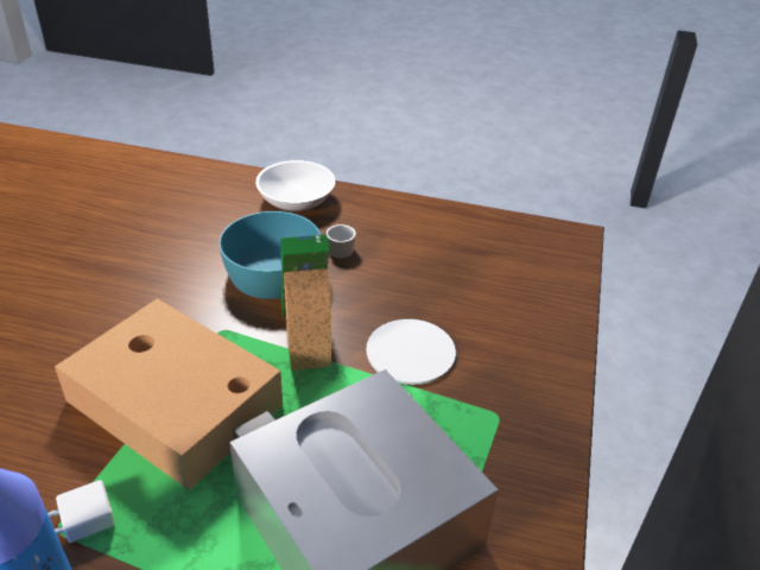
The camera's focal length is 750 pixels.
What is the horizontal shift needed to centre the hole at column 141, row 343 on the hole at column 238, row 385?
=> 0.117 metres
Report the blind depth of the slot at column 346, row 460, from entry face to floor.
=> 0.009 metres
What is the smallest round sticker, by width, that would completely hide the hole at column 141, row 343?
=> 0.025 metres
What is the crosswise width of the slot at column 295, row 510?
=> 0.008 metres
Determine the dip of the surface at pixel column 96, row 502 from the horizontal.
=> 0°
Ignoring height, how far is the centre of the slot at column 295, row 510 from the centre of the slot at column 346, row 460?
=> 0.061 metres
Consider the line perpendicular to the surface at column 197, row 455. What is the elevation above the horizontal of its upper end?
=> 0°
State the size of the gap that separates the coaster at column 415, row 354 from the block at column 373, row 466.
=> 0.059 metres
